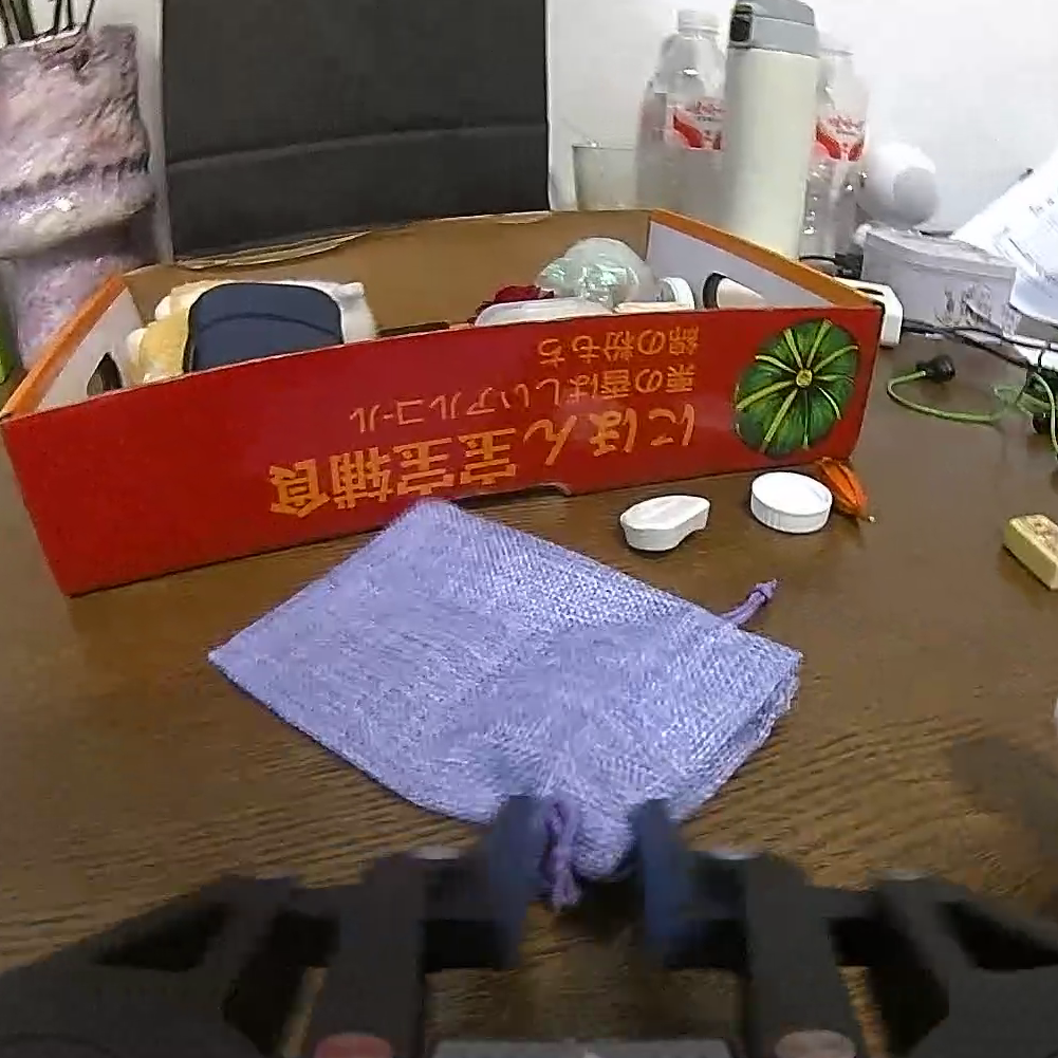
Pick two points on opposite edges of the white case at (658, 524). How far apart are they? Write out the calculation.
True size ≈ 3.0 cm
Endpoints: (623, 533), (709, 513)
Size in the image = √((709 − 623)² + (533 − 513)²) = 88 px
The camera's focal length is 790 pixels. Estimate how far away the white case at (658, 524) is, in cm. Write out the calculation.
Distance = focal length × true size ÷ size in the image = 790 × 3.0 ÷ 88 = 26.9 cm
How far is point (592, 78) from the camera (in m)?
0.521
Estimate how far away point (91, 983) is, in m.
0.061
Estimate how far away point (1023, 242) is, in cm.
62.1
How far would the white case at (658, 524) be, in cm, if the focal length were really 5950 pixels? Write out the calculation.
Distance = focal length × true size ÷ size in the image = 5950 × 3.0 ÷ 88 = 202.8 cm
